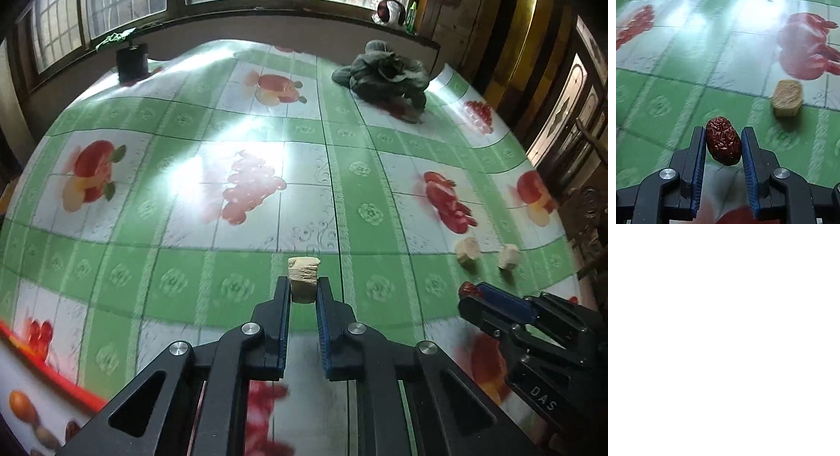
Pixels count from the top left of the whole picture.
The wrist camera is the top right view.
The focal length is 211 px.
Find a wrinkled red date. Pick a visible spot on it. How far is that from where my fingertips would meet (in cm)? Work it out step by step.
Where the fingertips would meet: pixel (721, 138), depth ~ 12.9 cm
Wrinkled red date: pixel (723, 140), depth ~ 11.3 cm
Forward = object depth - fingertip depth = 11.3 - 12.9 = -1.6 cm
Right of the fingertips ~ 0.1 cm
Down from the fingertips ~ -0.4 cm
Total distance = sqrt(forward**2 + right**2 + down**2) = sqrt((-1.6)**2 + 0.1**2 + (-0.4)**2) = 1.7 cm
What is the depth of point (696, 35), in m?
0.22
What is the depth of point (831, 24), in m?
0.19
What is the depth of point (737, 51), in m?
0.20
